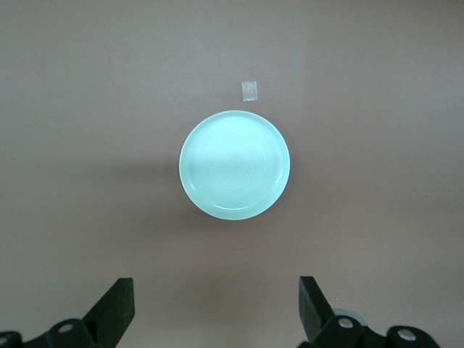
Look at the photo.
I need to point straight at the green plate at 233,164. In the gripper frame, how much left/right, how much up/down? 0.9cm to the right, 5.6cm up.
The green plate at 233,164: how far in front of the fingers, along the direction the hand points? About 32.6cm.
